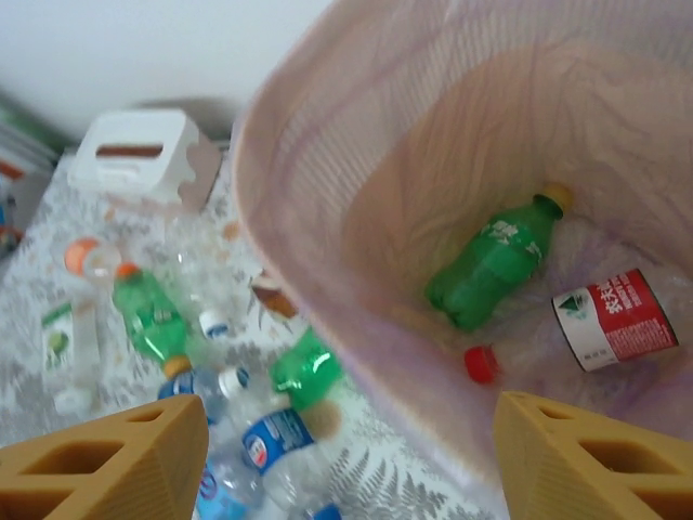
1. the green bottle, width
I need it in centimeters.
Looks like 5.9 cm.
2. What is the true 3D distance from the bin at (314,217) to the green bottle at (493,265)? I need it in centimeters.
About 20.3 cm, straight-line.
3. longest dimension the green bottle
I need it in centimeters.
I'd say 14.4 cm.
